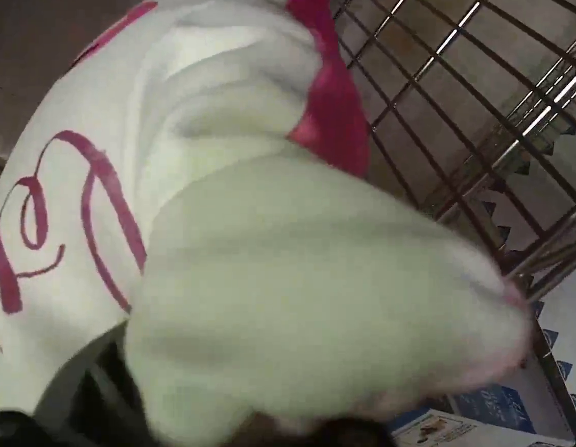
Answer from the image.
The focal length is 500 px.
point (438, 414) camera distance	38.4 cm.
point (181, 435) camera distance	7.7 cm.
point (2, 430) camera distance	6.4 cm.
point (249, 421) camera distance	7.9 cm.
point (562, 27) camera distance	72.2 cm.
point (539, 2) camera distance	69.2 cm.
